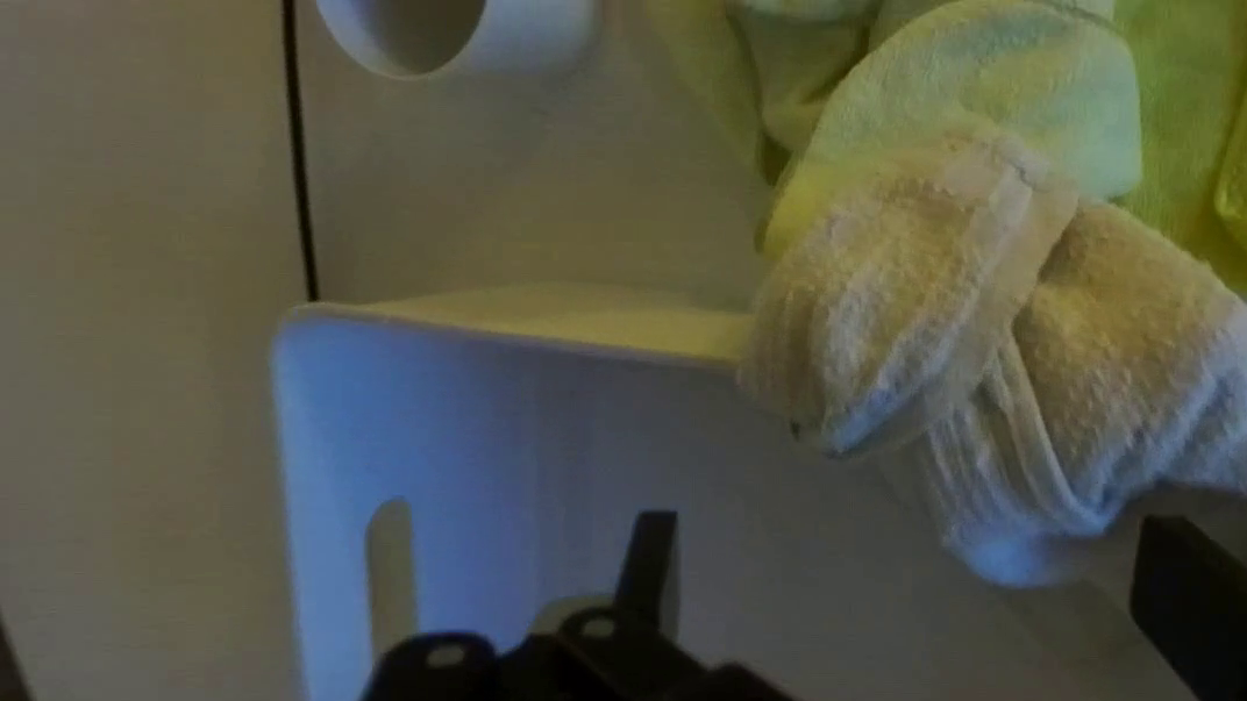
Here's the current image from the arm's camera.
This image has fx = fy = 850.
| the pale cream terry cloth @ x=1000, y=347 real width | 12.0 centimeters |
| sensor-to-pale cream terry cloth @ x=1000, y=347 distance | 22.6 centimeters |
